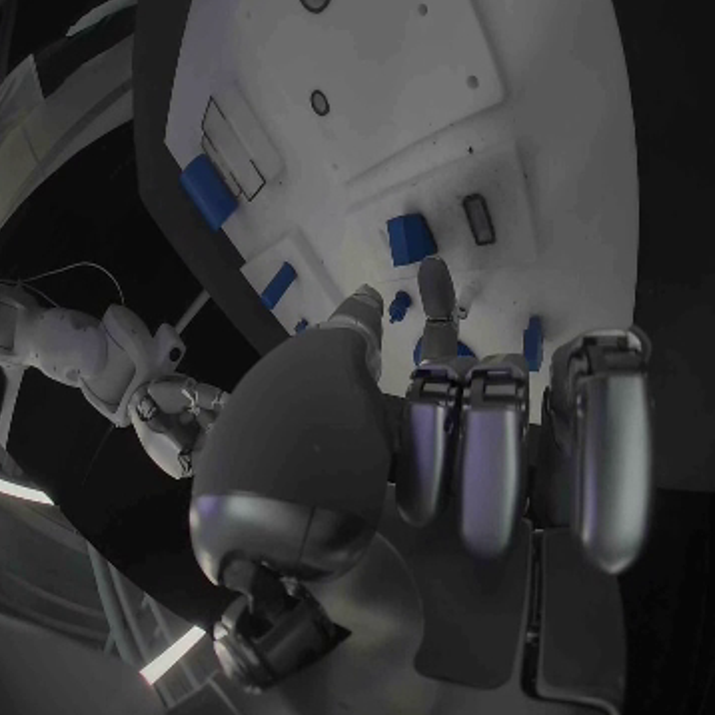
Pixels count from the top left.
how much behind the spot at (556,156) is the spot at (212,80)
Use a full sentence. The spot at (212,80) is farther from the camera than the spot at (556,156) by 7.6 cm.
Point to a small blue peg. (398,308)
distance camera the spot at (420,62)
Use a full sentence. In this image, the depth of the spot at (420,62) is roughly 8.5 cm.
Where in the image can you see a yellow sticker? I can't spot any yellow sticker.
